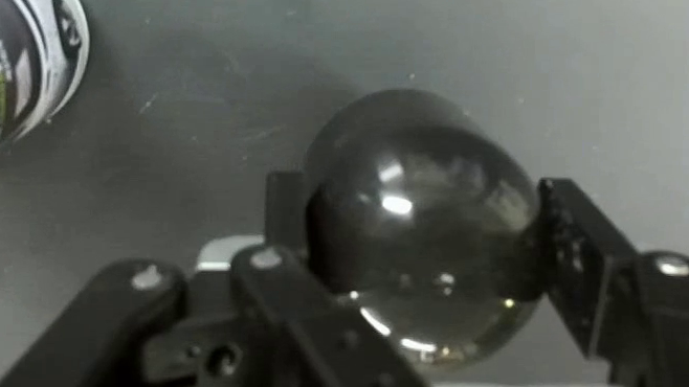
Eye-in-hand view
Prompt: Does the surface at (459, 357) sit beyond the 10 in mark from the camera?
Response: no

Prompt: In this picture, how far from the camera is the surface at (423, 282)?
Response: 14.8 cm

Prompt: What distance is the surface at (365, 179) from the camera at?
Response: 15.0 cm

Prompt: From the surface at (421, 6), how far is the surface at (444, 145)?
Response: 7.4 cm

